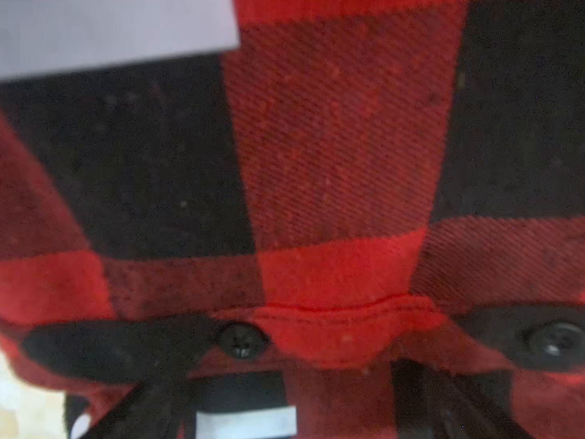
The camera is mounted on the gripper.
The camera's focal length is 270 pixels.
Input: If the arm slides the flannel near x=425, y=166 to the right in the image, does that move it away from or toward the dark button near x=560, y=344?
Output: toward
Input: Would a person facing the camera see the dark button near x=560, y=344 to the left of the flannel near x=425, y=166?
Output: yes
